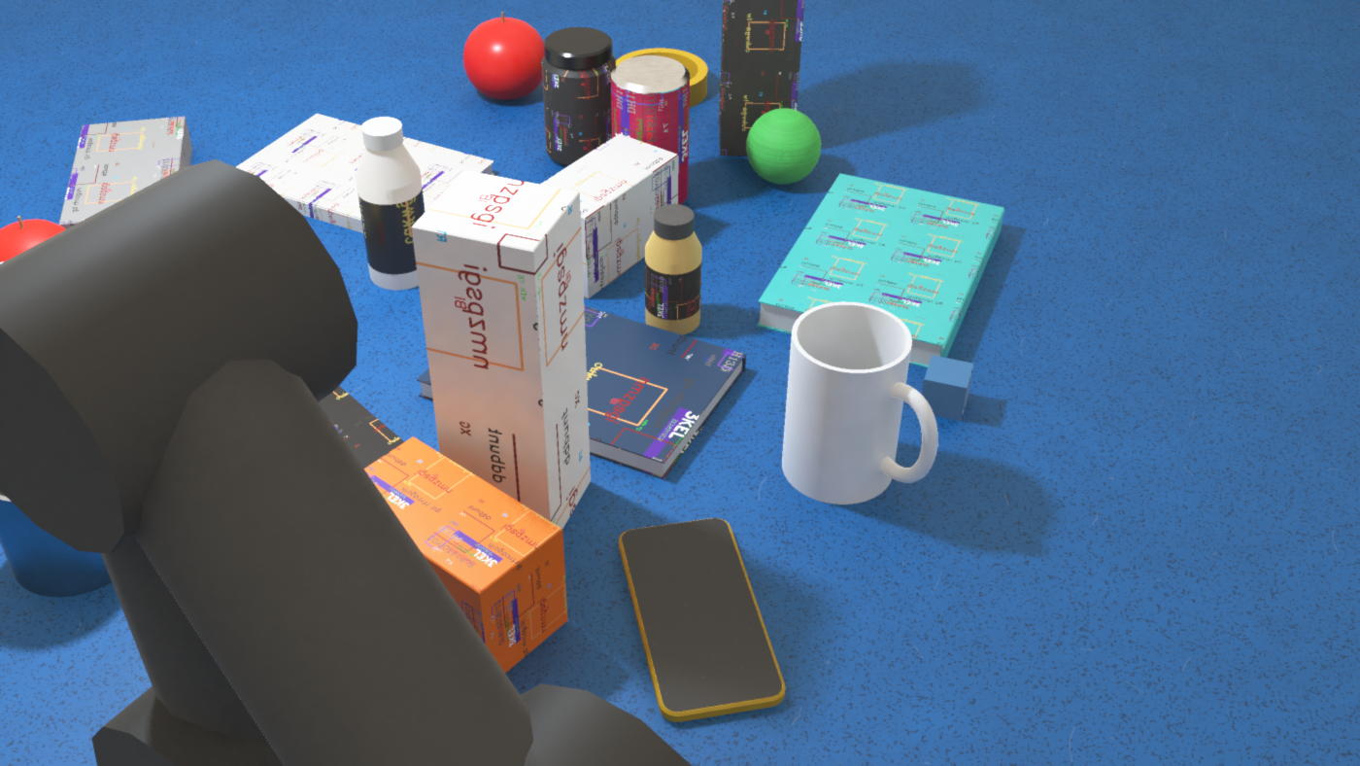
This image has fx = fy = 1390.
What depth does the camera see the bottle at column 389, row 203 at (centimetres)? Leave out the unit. 106.8
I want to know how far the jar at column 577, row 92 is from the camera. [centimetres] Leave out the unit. 122.0
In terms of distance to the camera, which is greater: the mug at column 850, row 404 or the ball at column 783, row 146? ball
